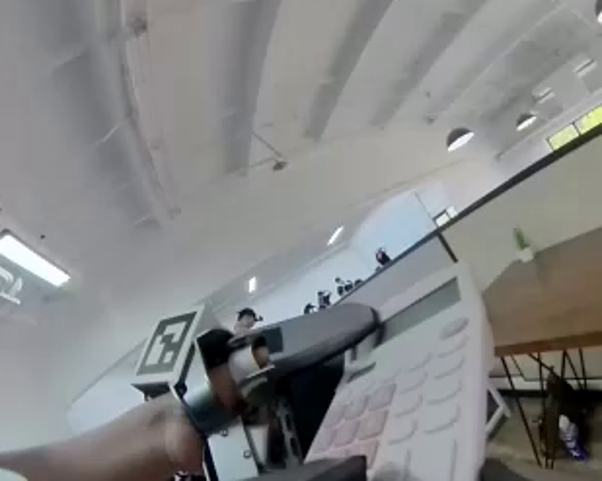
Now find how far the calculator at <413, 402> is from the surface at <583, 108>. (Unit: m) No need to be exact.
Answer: 7.27 meters
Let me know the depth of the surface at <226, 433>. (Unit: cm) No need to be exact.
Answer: 18 centimeters
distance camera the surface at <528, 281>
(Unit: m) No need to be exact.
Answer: 0.64 meters
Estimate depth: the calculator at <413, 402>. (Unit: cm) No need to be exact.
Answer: 10 centimeters
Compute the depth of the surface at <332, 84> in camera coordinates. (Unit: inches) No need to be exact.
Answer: 169 inches
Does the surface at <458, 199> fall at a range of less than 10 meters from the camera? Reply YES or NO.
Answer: YES
